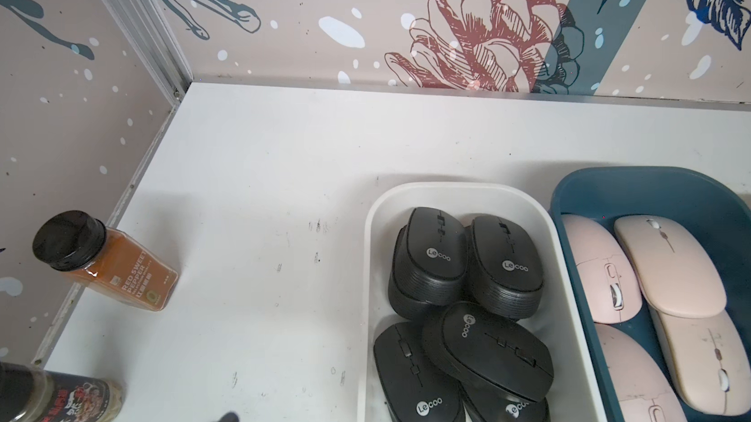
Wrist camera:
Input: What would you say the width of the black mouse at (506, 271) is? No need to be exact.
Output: 6 centimetres
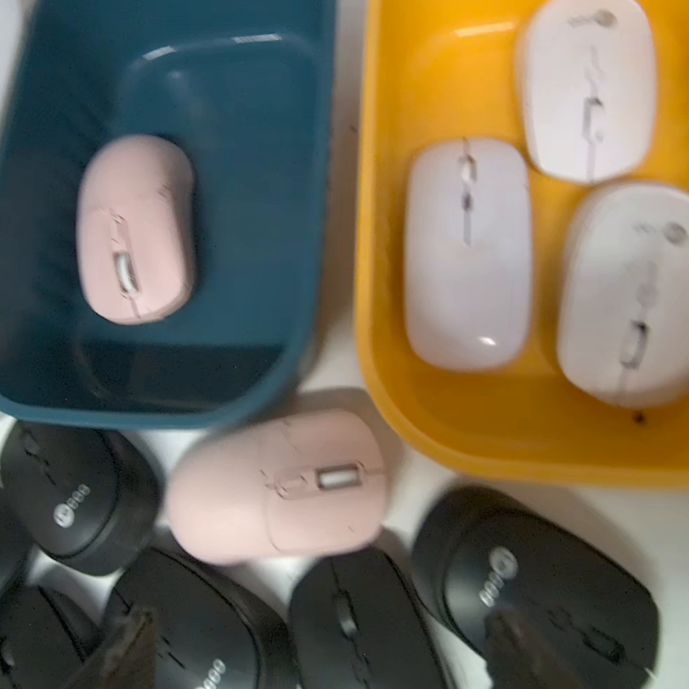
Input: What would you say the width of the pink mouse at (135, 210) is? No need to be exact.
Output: 6 centimetres
